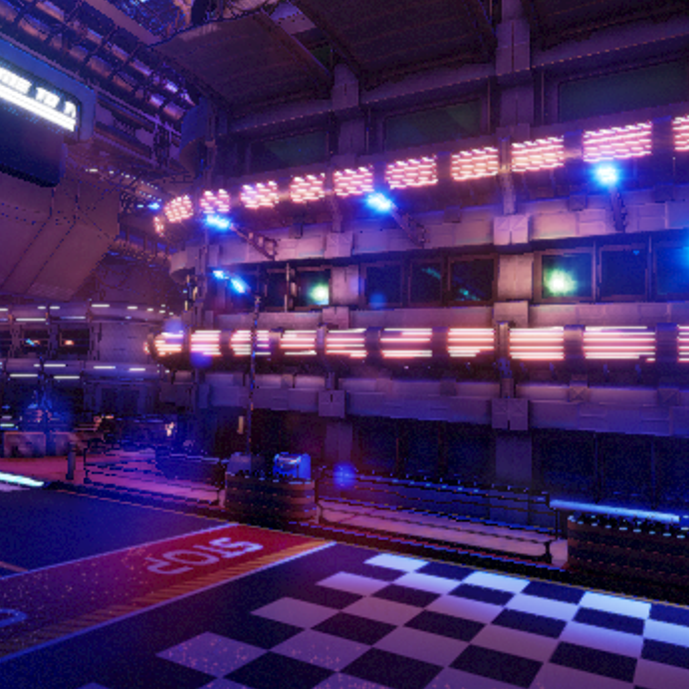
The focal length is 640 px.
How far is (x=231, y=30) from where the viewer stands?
1689 centimetres

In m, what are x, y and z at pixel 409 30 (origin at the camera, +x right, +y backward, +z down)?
(1.68, -16.90, -8.44)

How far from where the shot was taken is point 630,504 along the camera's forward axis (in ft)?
50.5

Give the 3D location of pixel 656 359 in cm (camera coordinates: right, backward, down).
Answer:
(674, -1464, 28)

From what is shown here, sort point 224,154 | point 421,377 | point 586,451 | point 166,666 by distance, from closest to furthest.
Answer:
1. point 166,666
2. point 586,451
3. point 421,377
4. point 224,154

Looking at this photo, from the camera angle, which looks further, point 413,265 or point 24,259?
point 24,259

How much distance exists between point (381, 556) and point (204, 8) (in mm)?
21547

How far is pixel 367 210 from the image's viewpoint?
62.3ft

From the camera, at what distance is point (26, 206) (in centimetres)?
2839

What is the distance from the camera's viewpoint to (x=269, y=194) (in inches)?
765

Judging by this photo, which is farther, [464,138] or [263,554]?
[464,138]

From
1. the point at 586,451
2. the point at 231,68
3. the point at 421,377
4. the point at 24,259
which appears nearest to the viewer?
the point at 586,451

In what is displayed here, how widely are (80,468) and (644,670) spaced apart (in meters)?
17.8

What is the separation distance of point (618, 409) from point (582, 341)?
1858 mm

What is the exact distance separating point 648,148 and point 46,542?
15.2 m

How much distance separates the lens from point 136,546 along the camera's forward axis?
11904 millimetres

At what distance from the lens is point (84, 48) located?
89.9ft

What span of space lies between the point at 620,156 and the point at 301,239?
9032 mm

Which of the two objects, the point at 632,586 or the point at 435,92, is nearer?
the point at 632,586

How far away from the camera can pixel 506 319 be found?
16595 mm

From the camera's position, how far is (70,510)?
1479 centimetres

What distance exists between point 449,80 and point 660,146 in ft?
19.9

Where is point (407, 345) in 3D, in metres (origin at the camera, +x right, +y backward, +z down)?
(1.57, -16.97, -0.01)
